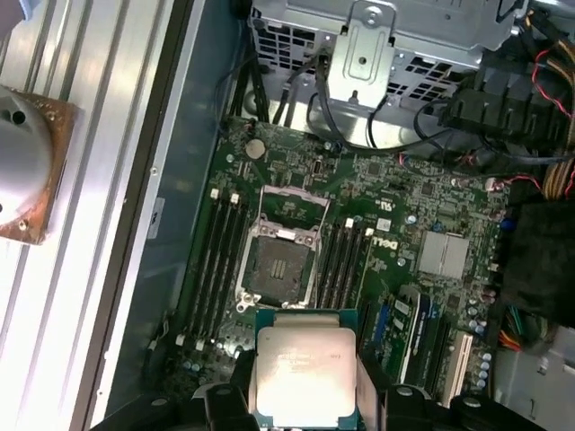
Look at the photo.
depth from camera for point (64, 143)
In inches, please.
15.0
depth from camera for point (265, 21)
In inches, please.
11.6
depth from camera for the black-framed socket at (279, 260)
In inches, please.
14.2
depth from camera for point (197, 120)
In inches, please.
11.1
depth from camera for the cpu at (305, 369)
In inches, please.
5.9
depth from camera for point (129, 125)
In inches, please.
15.3
